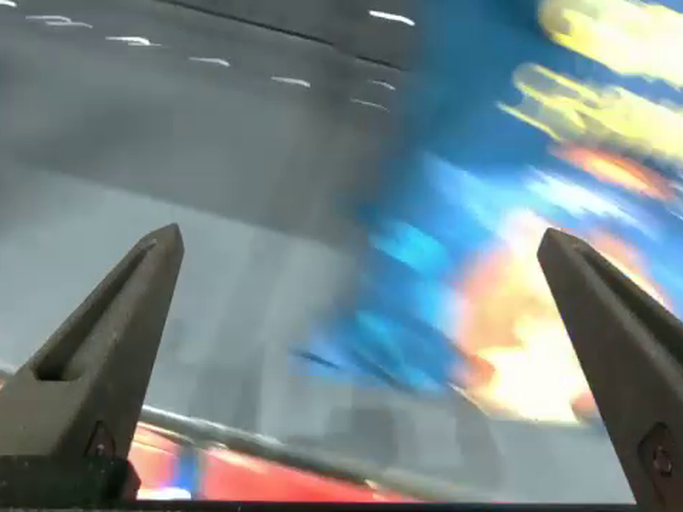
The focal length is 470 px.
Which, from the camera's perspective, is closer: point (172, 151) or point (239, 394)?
point (239, 394)

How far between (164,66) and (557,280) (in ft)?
1.329

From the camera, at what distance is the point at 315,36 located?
0.424 m

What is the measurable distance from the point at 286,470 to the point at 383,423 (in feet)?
0.184

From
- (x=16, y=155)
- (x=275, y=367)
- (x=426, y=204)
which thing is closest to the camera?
(x=426, y=204)

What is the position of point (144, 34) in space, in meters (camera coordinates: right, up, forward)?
(-0.181, 0.203, 0.419)

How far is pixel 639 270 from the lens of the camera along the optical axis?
0.697ft

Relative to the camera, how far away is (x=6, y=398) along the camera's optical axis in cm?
7.0

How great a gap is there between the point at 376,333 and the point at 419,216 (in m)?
0.065

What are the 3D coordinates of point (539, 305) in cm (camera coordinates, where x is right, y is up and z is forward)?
(8.8, -2.2, 20.8)

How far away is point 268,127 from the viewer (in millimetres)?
397

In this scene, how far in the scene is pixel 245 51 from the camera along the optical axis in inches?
16.75

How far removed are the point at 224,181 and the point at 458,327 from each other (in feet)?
0.700

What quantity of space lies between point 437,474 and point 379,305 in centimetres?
9.3

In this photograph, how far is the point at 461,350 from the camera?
0.218m

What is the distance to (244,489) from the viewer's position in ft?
0.746

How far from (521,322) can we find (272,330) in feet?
0.450

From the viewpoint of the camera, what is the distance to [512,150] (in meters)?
0.212

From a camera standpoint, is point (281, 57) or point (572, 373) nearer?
point (572, 373)

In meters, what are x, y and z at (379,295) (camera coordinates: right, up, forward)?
(0.018, -0.019, 0.230)

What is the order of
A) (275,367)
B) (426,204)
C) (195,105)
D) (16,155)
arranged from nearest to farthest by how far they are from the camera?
(426,204) < (275,367) < (16,155) < (195,105)

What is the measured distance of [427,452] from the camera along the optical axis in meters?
0.244

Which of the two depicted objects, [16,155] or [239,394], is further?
[16,155]
